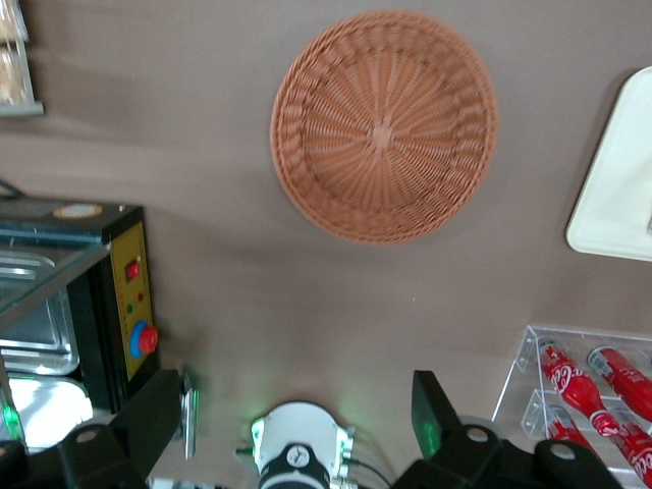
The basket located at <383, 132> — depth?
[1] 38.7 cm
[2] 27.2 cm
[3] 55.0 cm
3
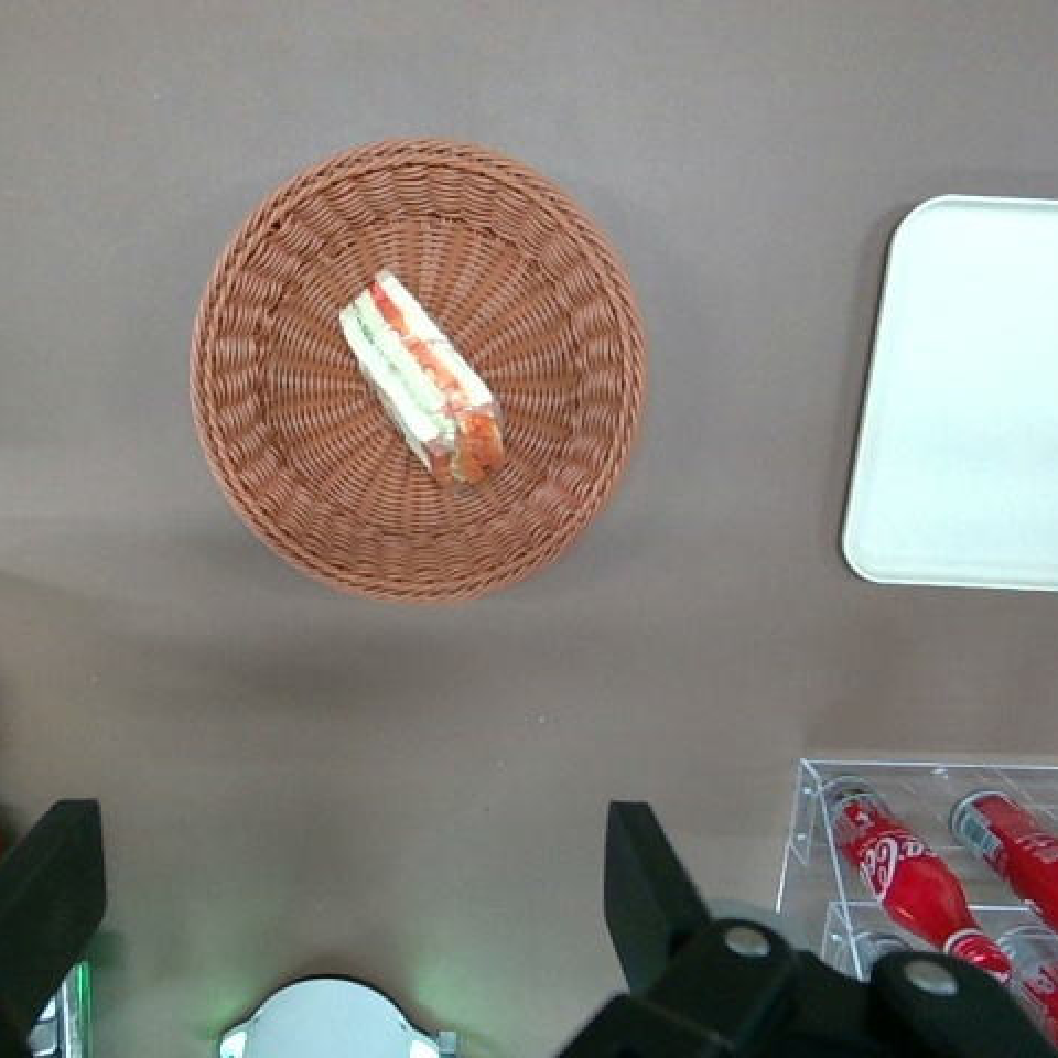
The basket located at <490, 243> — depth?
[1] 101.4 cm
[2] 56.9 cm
2
